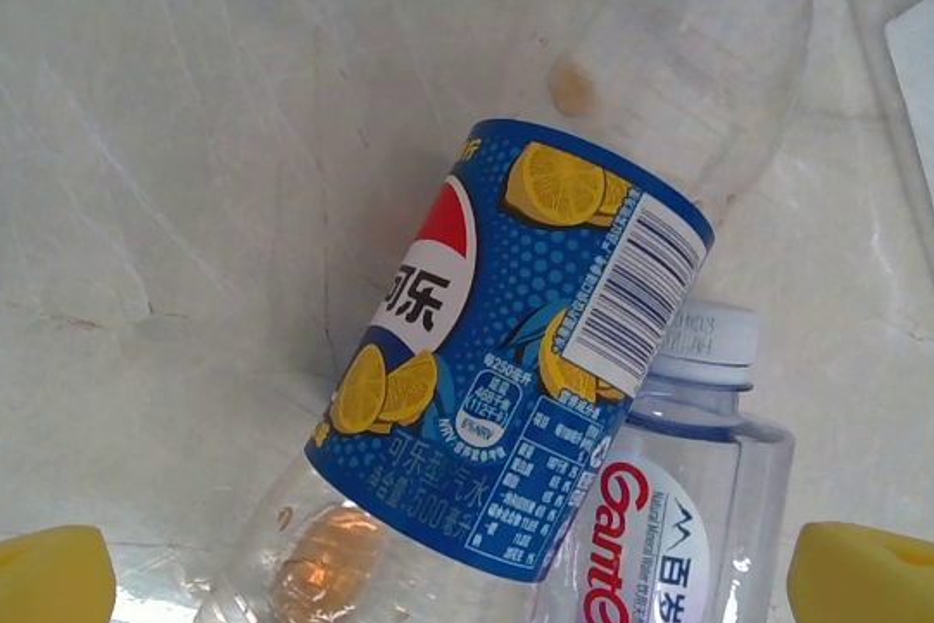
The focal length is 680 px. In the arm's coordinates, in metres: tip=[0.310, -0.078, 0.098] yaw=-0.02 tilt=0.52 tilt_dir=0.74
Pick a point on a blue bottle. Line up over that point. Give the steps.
Blue bottle: pixel (498, 389)
Spot straight below the gripper: (389, 492)
Error right in the image ≈ 0.019 m
Error up in the image ≈ 0.017 m
Image right, in the arm's axes = (cos(yaw), sin(yaw)) = (cos(-0.02), sin(-0.02)) = (1.000, -0.020)
Image up, in the arm's axes = (-sin(yaw), cos(yaw)) = (0.020, 1.000)
Move = error right × image right + error up × image up = 0.019 × (1.000, -0.020) + 0.017 × (0.020, 1.000) = (0.019, 0.017) m
Target = tip + move = (0.310, -0.078) + (0.019, 0.017) = (0.329, -0.061) m
Length of the move = √(0.019² + 0.017²) = 0.025 m
Lined up before the move (within 0.02 m)? 0.025 ≥ 0.02, so no
